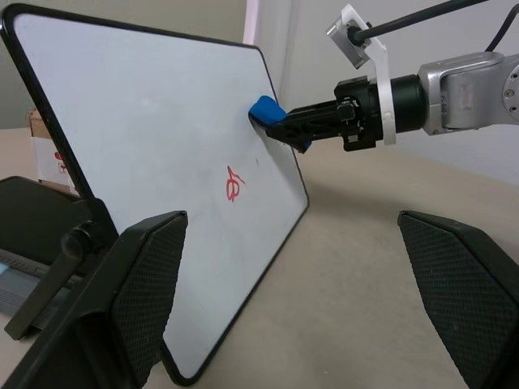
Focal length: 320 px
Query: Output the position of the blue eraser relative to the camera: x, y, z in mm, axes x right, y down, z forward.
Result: [8, -78, 298]
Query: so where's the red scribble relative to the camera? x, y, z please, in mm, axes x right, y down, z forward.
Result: [-21, -8, 252]
